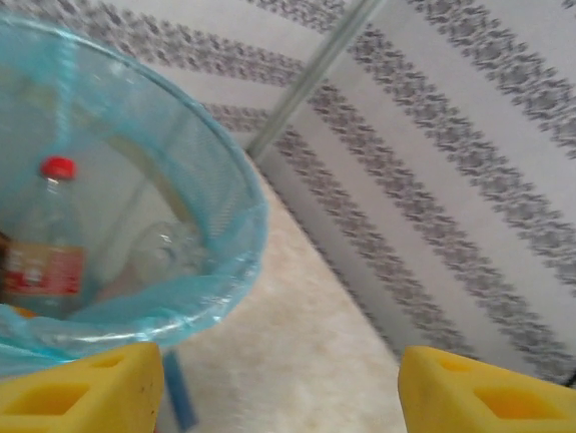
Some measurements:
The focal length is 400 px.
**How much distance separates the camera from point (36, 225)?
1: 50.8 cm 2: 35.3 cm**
2

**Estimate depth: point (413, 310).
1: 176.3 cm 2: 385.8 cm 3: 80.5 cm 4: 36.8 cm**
3

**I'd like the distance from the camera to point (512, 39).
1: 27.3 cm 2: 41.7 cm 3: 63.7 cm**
3

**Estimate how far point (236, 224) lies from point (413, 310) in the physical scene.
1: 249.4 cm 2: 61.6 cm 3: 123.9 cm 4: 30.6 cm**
2

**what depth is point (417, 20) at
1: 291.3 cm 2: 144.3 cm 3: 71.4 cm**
3

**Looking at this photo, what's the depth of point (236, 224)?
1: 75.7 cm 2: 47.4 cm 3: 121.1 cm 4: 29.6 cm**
4

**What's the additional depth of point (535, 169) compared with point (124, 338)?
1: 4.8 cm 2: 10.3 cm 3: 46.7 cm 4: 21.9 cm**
3

